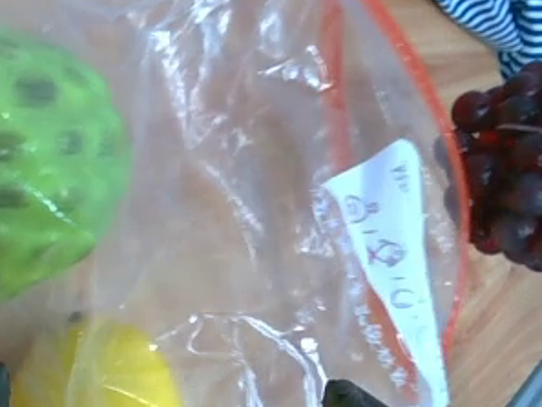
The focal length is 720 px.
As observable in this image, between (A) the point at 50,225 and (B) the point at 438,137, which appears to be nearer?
(A) the point at 50,225

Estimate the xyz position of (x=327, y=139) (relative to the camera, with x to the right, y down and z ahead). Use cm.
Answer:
(2.0, -2.2, 27.1)

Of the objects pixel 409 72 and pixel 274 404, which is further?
pixel 409 72

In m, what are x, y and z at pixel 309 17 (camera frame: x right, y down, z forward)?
(0.014, -0.072, 0.297)

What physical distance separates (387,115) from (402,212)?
40 millimetres

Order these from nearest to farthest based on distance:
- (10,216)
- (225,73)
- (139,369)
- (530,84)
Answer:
1. (10,216)
2. (139,369)
3. (225,73)
4. (530,84)

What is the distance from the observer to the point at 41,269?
0.587 feet

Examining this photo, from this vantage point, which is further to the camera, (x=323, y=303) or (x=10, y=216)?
(x=323, y=303)

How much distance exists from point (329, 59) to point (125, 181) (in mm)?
123

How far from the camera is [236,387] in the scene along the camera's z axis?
0.23 metres

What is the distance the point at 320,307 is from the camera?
245 millimetres

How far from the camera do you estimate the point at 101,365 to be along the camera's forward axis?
8.19 inches

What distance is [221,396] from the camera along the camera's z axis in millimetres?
225

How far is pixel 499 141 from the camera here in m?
0.33

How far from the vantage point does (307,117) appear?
276mm

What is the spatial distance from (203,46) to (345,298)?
0.12m

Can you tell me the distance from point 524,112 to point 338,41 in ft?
0.30

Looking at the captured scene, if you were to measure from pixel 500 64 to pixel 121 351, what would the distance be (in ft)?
1.81

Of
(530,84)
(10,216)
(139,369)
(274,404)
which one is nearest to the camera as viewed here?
(10,216)

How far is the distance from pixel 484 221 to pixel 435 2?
283mm

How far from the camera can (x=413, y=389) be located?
25.1 cm

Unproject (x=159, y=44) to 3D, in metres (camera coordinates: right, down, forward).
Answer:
(-0.046, -0.063, 0.294)

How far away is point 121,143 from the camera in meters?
0.20
